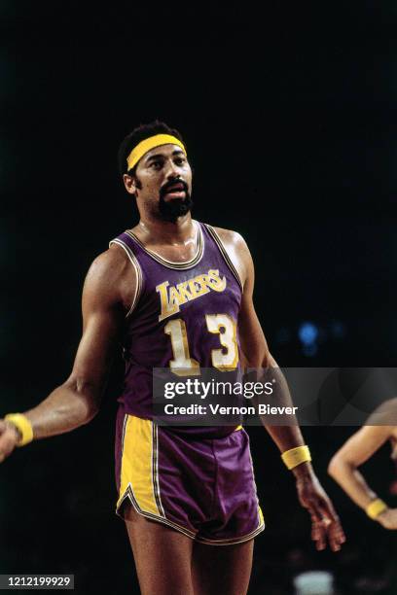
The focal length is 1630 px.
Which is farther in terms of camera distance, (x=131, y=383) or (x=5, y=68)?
(x=5, y=68)

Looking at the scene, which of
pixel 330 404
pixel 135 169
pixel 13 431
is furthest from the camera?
pixel 330 404

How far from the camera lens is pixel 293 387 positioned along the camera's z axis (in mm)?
7039

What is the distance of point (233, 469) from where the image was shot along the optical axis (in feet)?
17.6

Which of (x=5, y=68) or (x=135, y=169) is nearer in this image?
(x=135, y=169)

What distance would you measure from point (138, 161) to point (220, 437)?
107 cm

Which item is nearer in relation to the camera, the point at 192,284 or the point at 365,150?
the point at 192,284

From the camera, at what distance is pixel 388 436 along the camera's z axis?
655 centimetres

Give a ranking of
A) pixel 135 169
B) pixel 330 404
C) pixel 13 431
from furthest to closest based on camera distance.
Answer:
pixel 330 404
pixel 135 169
pixel 13 431

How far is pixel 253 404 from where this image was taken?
5.85 meters

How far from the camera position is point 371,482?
26.9ft

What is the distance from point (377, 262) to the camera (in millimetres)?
8211

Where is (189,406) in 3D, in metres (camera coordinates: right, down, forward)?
(-0.03, 0.36, 5.37)

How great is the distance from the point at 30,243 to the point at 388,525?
2425 mm

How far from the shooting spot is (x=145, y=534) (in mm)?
5055

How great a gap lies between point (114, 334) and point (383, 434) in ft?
5.16

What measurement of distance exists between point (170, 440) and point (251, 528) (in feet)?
1.44

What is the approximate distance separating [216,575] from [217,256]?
1.12 m

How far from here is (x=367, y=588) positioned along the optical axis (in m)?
8.13

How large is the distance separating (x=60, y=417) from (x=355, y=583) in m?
3.37

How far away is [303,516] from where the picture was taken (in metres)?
8.48

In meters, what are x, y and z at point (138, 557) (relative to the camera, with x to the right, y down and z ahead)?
(-0.19, 0.81, 5.10)

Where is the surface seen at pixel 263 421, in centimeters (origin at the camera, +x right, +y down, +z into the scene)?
(24, 45, 593)
